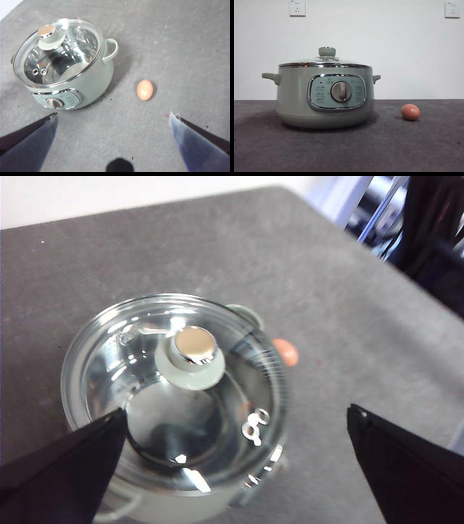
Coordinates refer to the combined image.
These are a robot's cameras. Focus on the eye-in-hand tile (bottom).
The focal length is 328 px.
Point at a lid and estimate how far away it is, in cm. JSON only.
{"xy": [130, 393], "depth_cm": 44.2}
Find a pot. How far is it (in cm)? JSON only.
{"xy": [216, 505], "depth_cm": 30.1}
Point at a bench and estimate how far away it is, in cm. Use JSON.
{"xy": [182, 240], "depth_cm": 71.4}
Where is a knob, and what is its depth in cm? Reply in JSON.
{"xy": [192, 356], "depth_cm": 30.3}
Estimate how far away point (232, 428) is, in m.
0.44
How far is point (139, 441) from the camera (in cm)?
41.5
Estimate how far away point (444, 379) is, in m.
0.67
